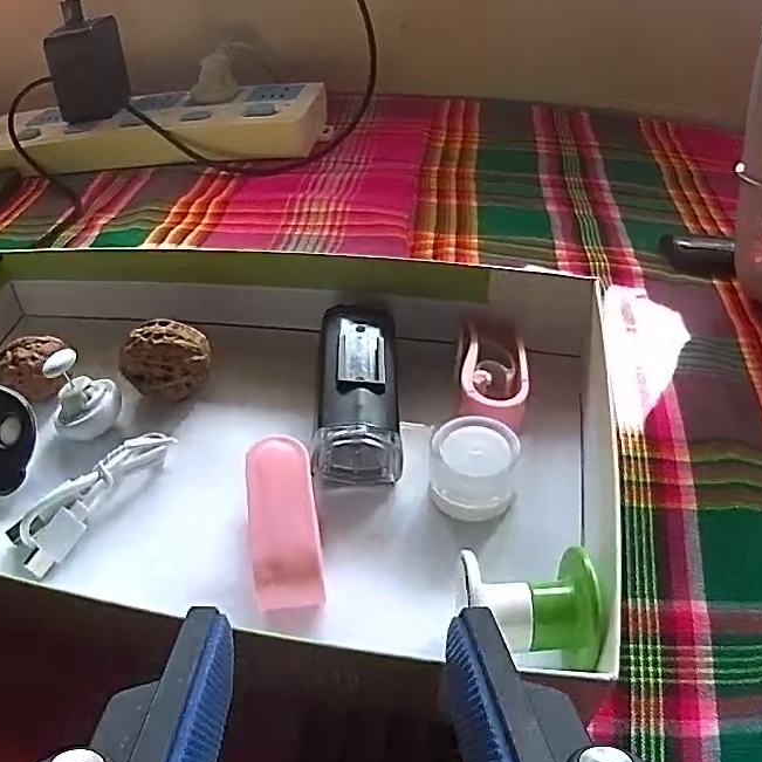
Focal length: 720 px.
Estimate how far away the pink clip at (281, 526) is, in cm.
19.7
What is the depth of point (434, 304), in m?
0.250
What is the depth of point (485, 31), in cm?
43.0
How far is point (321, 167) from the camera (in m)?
0.390
